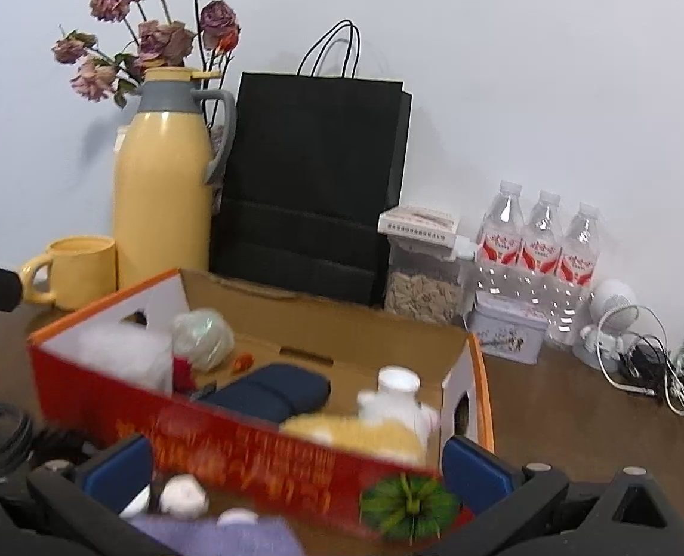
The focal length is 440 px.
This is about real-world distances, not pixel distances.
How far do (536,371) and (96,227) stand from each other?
0.898 m

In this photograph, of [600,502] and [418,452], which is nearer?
[600,502]

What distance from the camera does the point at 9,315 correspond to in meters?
0.443

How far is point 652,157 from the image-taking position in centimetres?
55.5

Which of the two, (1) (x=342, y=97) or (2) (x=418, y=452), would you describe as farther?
(1) (x=342, y=97)

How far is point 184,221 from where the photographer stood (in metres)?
0.545

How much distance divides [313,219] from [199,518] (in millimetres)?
452

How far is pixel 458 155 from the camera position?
65.1 centimetres

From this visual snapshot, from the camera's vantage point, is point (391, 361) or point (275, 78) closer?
point (391, 361)

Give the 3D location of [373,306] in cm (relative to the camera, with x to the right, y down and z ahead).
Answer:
(4.5, 4.0, 63.3)

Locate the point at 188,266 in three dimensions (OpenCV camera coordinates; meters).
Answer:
(-0.203, -0.018, 0.566)

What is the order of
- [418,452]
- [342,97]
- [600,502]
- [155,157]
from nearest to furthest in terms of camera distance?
[600,502]
[418,452]
[155,157]
[342,97]

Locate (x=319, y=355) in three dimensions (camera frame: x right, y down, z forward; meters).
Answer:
(-0.024, 0.082, 0.463)

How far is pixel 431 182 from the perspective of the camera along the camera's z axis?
67.2cm

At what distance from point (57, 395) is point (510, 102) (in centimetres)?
67.5

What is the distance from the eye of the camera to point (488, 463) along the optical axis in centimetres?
10.2

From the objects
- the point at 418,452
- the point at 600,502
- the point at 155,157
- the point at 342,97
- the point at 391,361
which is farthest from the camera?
the point at 342,97

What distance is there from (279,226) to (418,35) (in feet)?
1.233

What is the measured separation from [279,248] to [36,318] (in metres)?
0.351

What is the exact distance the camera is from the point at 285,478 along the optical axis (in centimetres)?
23.7

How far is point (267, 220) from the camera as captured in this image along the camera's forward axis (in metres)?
0.642

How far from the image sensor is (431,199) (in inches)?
26.68

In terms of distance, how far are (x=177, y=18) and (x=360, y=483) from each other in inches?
33.48
